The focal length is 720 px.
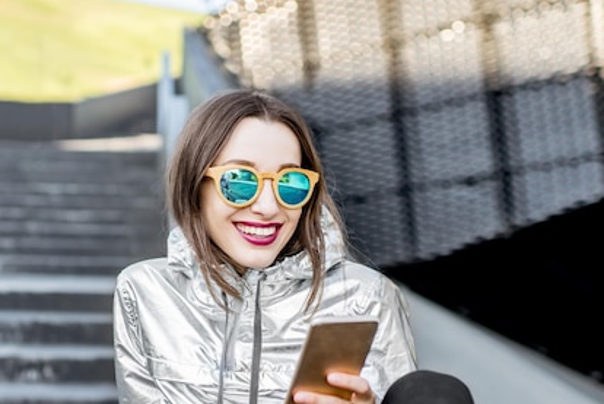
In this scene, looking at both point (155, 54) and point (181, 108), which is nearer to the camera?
point (181, 108)

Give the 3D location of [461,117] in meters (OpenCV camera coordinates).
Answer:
(0.95, -0.51, 4.38)

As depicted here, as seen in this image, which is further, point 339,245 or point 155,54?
point 155,54

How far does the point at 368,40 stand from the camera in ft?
15.4

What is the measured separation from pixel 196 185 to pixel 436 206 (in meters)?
3.11

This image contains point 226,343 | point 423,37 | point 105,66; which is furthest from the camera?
point 105,66

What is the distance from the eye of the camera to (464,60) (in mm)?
4381

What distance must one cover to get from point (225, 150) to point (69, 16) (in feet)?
55.4

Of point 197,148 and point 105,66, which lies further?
point 105,66

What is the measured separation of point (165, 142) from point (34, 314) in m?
1.76

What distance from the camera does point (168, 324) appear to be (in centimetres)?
140

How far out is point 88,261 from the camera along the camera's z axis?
4254mm

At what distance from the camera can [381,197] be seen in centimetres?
457

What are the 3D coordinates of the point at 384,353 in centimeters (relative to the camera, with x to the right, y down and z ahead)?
(16, 30, 145)

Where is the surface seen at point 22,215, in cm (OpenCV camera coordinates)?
(-191, 9, 478)

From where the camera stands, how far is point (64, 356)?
3.07m

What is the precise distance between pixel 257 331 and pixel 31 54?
14.4 m

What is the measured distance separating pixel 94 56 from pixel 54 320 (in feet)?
41.2

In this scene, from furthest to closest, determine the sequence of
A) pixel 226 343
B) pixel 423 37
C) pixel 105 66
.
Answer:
pixel 105 66 > pixel 423 37 > pixel 226 343

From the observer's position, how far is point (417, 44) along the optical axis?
4.54 meters

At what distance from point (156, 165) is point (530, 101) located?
2837 millimetres

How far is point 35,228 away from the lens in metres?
4.62

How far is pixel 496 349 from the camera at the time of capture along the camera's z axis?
3.69 metres
